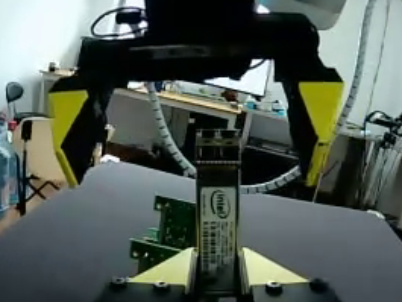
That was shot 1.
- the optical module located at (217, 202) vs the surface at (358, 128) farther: The surface at (358, 128)
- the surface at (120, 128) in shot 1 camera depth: 318 cm
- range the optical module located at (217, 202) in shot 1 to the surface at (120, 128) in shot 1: 318 cm
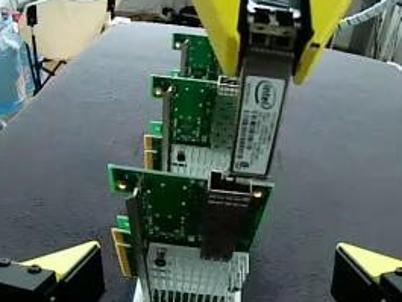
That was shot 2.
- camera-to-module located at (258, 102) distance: 9 cm
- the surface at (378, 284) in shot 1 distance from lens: 42 cm
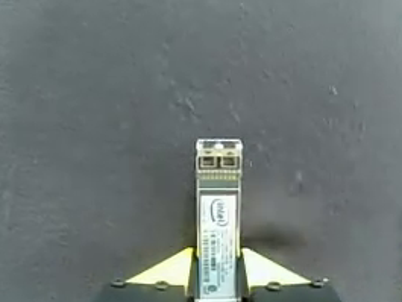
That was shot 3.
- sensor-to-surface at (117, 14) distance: 11 cm
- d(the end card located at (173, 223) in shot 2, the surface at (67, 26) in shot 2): 142 cm
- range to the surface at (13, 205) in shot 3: 11 cm
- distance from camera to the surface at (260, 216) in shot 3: 11 cm
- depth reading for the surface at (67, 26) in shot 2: 128 cm
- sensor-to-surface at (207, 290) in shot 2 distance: 16 cm
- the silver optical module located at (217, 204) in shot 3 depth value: 10 cm
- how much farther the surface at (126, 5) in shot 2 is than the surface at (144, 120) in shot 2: 248 cm
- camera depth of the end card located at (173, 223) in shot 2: 14 cm
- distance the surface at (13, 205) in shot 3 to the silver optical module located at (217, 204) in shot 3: 8 cm
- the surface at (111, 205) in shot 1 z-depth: 54 cm
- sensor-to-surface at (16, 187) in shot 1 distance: 167 cm
